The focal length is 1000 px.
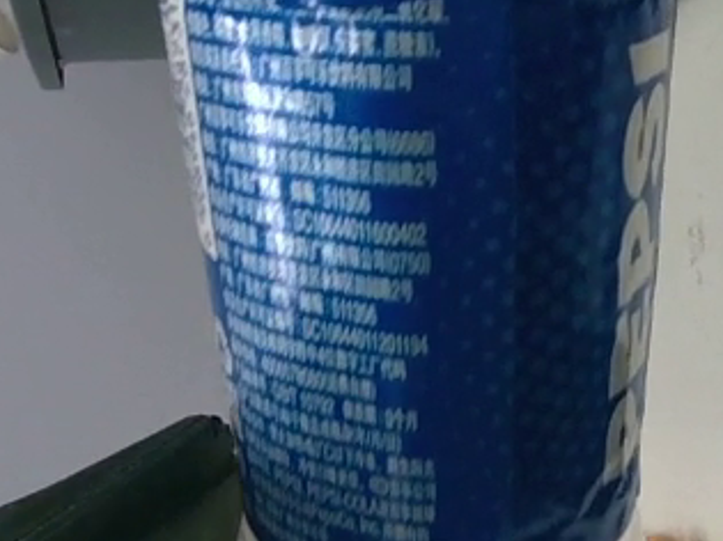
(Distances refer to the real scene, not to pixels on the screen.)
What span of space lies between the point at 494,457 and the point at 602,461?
0.063 feet

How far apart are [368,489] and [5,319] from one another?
614mm

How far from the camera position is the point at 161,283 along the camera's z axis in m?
0.704

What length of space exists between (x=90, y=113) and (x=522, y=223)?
64.8cm

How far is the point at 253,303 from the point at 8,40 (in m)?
0.514

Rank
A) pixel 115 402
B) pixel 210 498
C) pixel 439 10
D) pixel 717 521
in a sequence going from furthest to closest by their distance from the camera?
pixel 115 402 > pixel 717 521 > pixel 210 498 > pixel 439 10

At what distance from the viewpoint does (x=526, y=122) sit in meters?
0.094

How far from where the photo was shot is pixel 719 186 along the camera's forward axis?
20.68 inches

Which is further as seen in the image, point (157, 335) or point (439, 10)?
point (157, 335)

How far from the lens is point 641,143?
10.5cm

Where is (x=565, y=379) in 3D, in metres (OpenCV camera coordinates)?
(0.023, 0.012, 0.110)

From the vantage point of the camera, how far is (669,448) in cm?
59.5

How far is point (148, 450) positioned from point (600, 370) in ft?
0.190

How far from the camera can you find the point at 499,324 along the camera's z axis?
10.2cm

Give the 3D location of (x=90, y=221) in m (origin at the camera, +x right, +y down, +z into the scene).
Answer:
(-0.173, -0.031, 0.700)

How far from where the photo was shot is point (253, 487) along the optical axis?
0.399ft

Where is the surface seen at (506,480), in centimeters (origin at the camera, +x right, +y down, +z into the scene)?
(1.6, 2.4, 11.0)

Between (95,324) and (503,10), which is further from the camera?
(95,324)

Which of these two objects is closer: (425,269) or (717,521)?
(425,269)

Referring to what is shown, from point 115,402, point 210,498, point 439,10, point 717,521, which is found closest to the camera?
point 439,10

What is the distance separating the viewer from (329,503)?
0.369 feet

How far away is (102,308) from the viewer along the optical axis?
69.4 cm

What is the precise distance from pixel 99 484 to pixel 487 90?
0.211 ft
